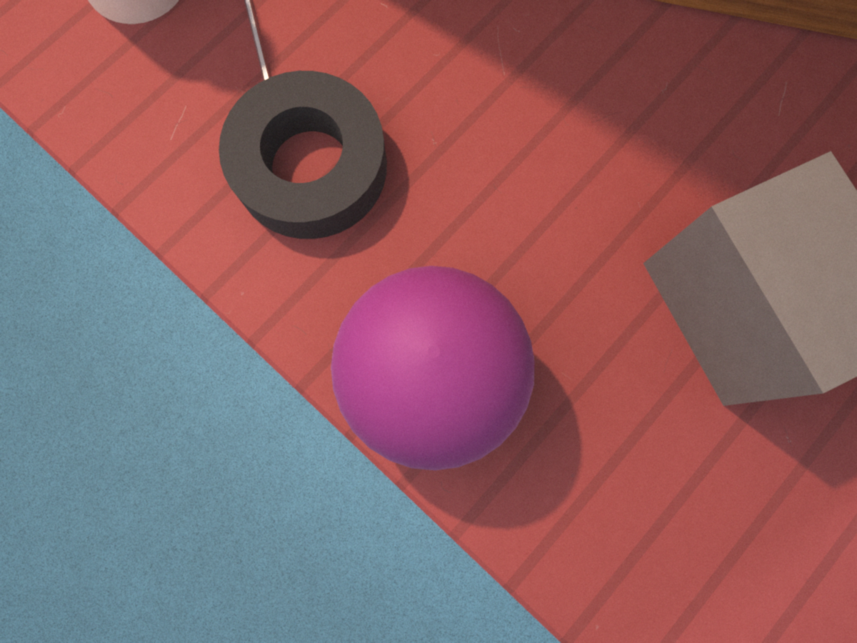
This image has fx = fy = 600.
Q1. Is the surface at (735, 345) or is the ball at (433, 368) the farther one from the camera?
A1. The surface at (735, 345).

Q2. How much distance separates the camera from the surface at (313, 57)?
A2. The surface at (313, 57) sits about 10.2 inches away.

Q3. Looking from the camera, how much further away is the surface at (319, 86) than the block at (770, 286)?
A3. The gap is 2.3 inches.

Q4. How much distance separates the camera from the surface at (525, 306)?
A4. Maybe 9.3 inches.

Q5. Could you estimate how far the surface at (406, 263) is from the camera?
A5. The camera is 9.5 inches from the surface at (406, 263).

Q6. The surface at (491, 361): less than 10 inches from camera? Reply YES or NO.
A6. YES

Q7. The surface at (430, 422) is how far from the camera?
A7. Looks like 6.6 inches.

